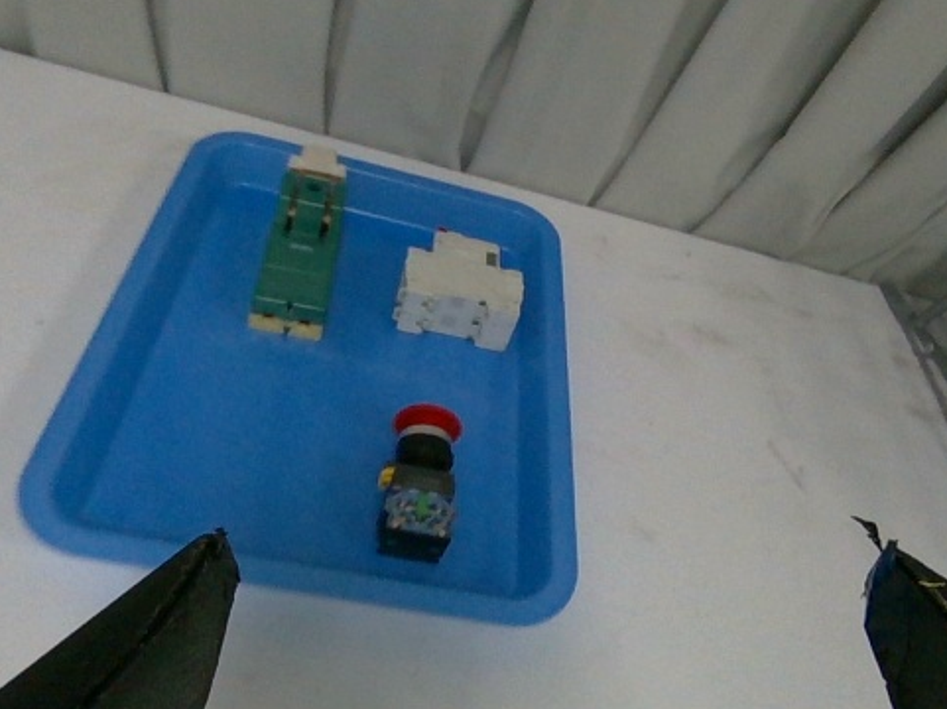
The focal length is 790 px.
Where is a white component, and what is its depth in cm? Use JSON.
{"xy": [459, 294], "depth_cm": 49.3}
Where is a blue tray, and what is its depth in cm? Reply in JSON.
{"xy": [197, 424], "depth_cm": 42.4}
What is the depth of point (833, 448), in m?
0.565
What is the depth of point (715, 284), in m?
0.652
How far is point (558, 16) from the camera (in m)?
0.524
